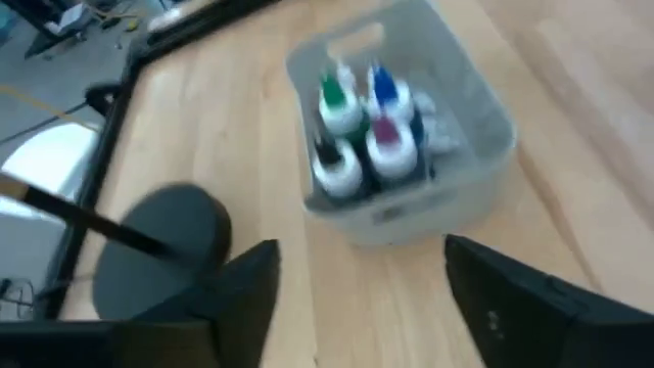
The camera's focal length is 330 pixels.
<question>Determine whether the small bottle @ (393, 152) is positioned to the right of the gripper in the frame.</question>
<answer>Yes</answer>
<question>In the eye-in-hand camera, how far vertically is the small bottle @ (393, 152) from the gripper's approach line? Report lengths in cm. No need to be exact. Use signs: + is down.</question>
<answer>-1</answer>
